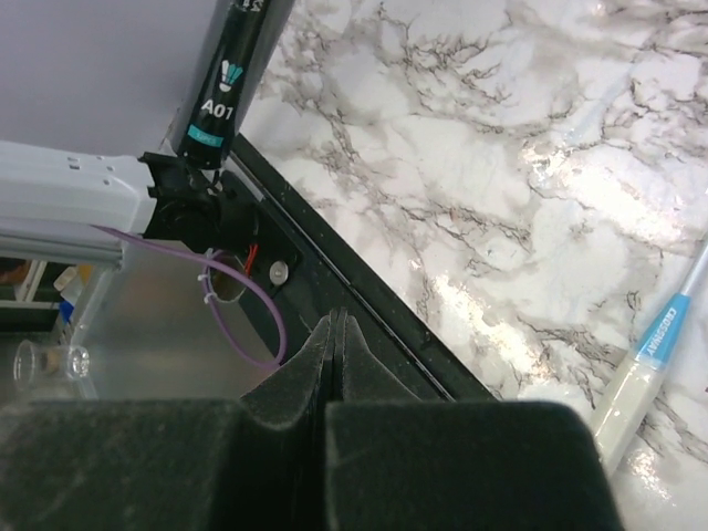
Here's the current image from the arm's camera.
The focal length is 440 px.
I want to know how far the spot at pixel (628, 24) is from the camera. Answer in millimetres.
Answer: 317 millimetres
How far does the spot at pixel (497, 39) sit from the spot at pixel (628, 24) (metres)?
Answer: 0.102 metres
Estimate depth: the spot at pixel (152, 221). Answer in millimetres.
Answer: 422 millimetres
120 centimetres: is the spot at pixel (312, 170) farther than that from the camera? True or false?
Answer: false
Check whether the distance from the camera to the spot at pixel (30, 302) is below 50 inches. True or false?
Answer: false
